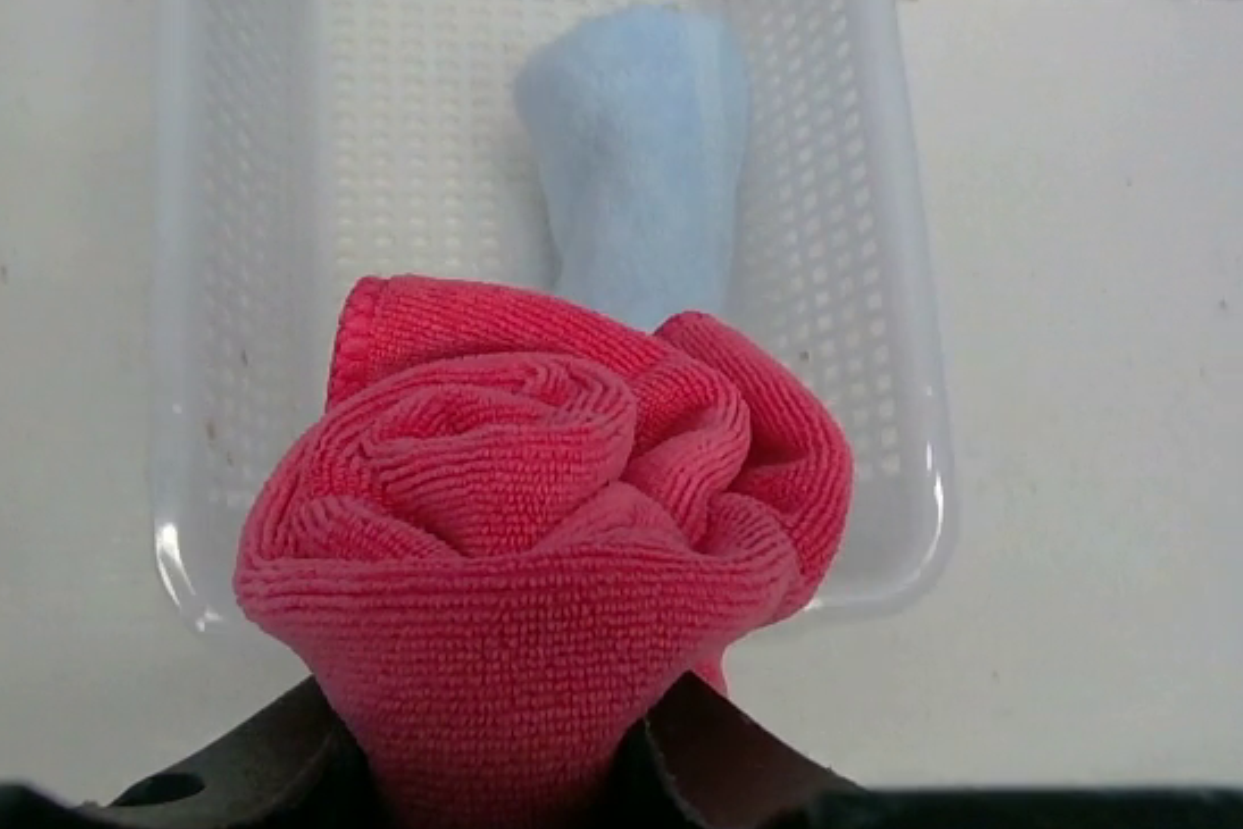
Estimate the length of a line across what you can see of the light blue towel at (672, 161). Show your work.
Physical size ≈ 8.1 cm
Opposite edges: (544, 190), (744, 145)
Size in pixels = √((744 − 544)² + (190 − 145)²) = 205 px
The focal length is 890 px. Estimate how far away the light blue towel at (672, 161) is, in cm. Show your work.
Distance = focal length × physical size ÷ size in pixels = 890 × 8.1 ÷ 205 = 35.2 cm
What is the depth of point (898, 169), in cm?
32.6
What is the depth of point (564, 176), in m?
0.345
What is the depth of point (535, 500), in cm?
10.6
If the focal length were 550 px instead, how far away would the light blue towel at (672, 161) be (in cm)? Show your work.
Distance = focal length × physical size ÷ size in pixels = 550 × 8.1 ÷ 205 = 21.7 cm
